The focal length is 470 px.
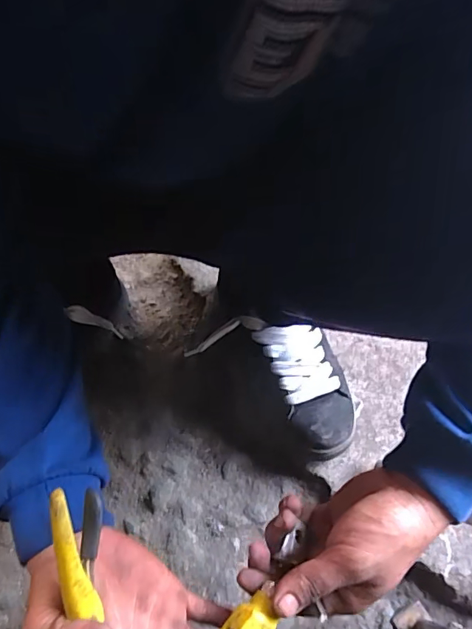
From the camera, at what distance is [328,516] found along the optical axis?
1.044ft

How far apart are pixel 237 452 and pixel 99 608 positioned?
0.365m

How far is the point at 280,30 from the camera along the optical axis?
230 millimetres

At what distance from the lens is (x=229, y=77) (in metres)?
0.254

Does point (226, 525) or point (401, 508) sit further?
point (226, 525)

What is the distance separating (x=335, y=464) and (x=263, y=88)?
419 millimetres

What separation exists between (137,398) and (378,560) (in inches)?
16.15

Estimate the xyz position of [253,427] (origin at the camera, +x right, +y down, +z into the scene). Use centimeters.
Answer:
(2.0, 14.7, 58.4)

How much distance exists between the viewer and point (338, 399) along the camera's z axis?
538 mm

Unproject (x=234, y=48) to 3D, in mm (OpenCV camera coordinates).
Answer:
(-3, -112, 244)

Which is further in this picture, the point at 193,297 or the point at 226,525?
the point at 193,297

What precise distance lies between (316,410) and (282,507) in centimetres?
22.3

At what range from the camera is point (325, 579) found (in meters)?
0.259

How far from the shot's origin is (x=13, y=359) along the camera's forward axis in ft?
1.004

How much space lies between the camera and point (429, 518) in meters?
0.277

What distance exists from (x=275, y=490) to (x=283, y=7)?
465 millimetres

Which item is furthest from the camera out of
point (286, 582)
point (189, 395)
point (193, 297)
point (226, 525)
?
point (193, 297)

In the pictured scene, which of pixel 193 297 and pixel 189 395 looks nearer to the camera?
pixel 189 395

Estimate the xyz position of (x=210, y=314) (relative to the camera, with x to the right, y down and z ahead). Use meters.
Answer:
(-0.037, 0.008, 0.644)

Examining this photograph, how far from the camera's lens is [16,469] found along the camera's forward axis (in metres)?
0.276

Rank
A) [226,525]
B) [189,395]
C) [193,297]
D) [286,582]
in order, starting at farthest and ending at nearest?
[193,297], [189,395], [226,525], [286,582]

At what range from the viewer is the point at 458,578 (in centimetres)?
48.3

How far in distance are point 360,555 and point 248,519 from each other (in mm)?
296
